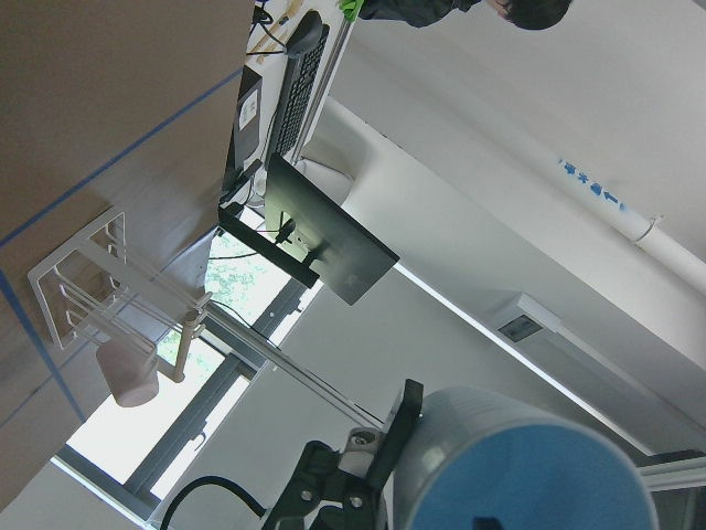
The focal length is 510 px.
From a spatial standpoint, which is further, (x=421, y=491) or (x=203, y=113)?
(x=203, y=113)

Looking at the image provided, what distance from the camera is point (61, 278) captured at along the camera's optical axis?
60.6 centimetres

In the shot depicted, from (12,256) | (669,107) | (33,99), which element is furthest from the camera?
(669,107)

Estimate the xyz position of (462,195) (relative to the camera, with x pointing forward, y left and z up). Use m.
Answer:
(2.318, -0.493, 0.325)

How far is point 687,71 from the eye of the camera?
2140mm

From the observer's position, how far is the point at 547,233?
2356 mm

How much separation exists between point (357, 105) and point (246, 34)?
1737 millimetres

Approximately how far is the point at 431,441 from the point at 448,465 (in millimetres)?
18

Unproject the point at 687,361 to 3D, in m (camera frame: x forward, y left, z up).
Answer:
(2.323, -1.520, -0.426)

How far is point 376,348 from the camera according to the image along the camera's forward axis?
105.97 inches

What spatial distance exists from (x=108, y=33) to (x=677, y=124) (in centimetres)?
254.2

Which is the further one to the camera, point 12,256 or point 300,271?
point 300,271

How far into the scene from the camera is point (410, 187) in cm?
244.6

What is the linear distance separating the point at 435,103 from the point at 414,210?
520 millimetres

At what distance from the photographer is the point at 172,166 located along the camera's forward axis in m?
0.715

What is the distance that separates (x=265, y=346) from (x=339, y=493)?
1080 mm

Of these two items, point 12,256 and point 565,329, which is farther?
point 565,329

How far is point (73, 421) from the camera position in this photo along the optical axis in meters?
1.068

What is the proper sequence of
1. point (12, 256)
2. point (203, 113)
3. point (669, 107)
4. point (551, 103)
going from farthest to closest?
point (551, 103), point (669, 107), point (203, 113), point (12, 256)

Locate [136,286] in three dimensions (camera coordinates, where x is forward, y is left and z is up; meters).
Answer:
(0.602, 0.255, -0.022)

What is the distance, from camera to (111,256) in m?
0.608

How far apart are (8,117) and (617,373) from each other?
2.757 meters

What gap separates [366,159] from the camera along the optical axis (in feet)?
8.093
